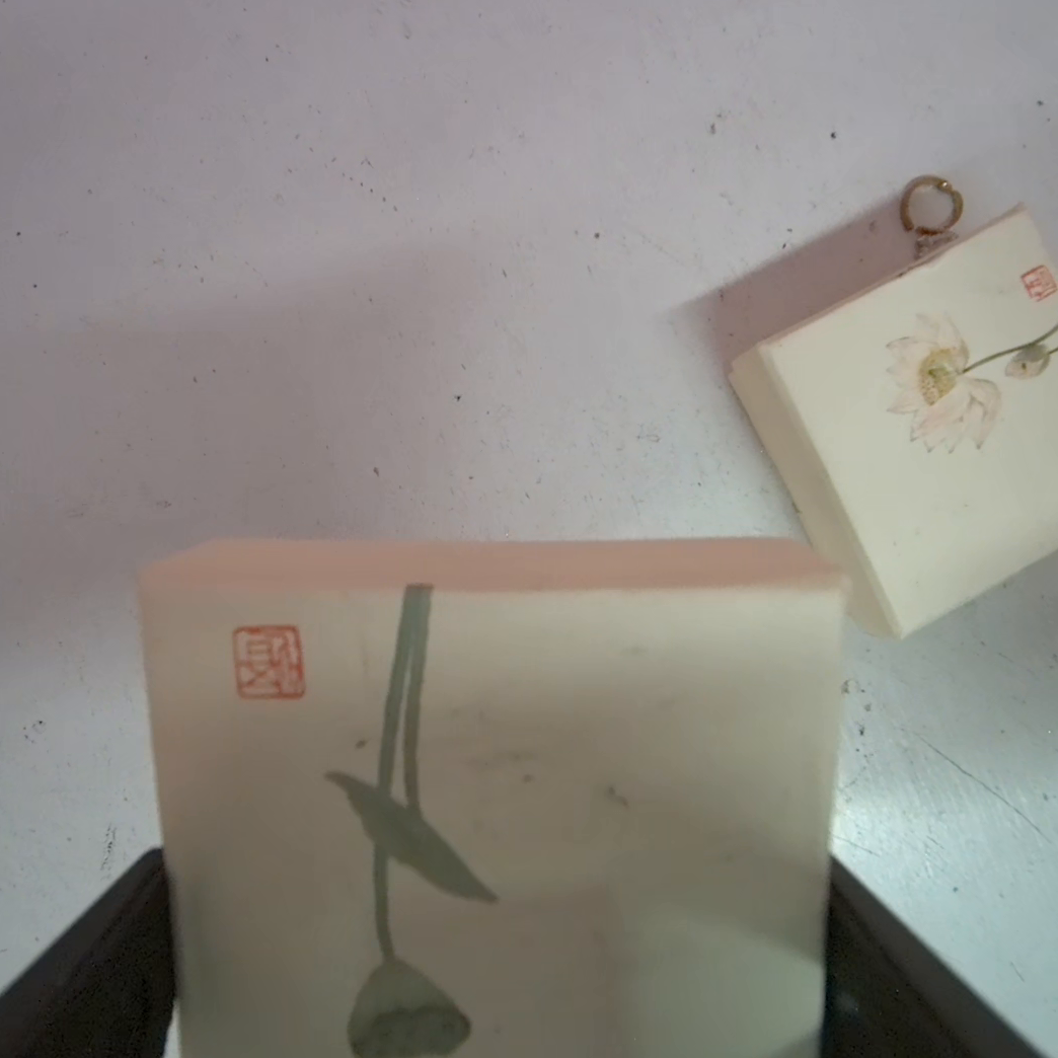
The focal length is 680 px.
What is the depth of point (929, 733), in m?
0.220
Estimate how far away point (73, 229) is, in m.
0.231
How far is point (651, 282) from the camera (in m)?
0.229
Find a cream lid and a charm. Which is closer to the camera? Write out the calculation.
Cream lid: at (482, 753), depth ≈ 8.0 cm
Charm: at (931, 202), depth ≈ 23.0 cm
Compare the depths: 8.0 < 23.0
Answer: cream lid
